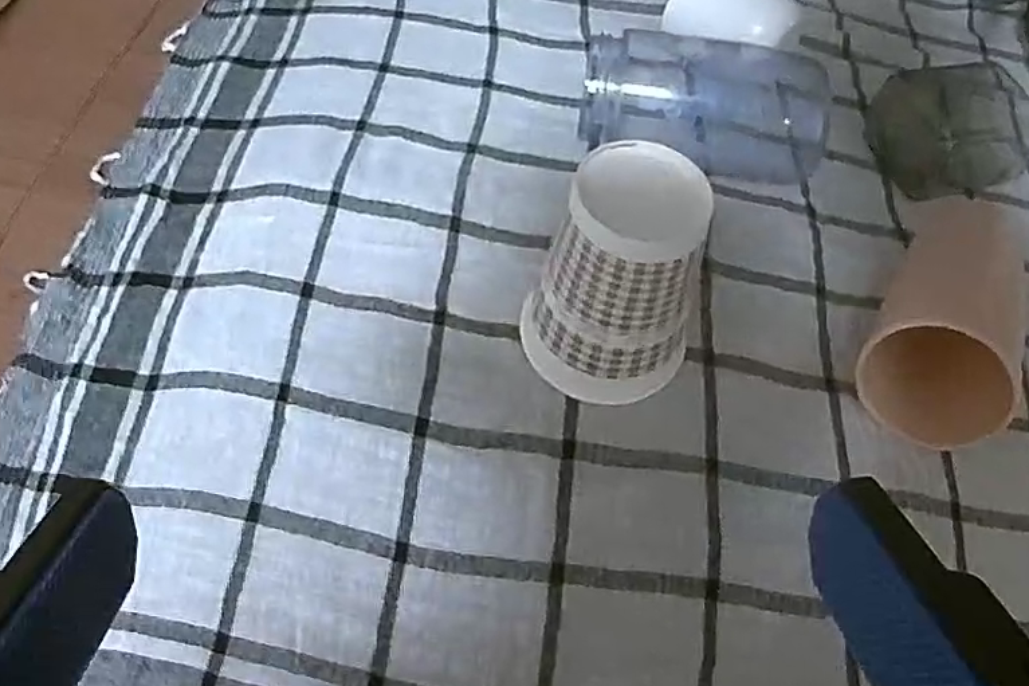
**Question:** To make space for a caption beside the checked paper cup at column 604, row 317, away from the pink cup at column 939, row 360, should the image be padded on the right or left edge?
**Answer:** left

**Question:** Swinging the camera left or right would put the small white cup at column 723, row 3 farther from the centre of view. Which is it?
**Answer:** left

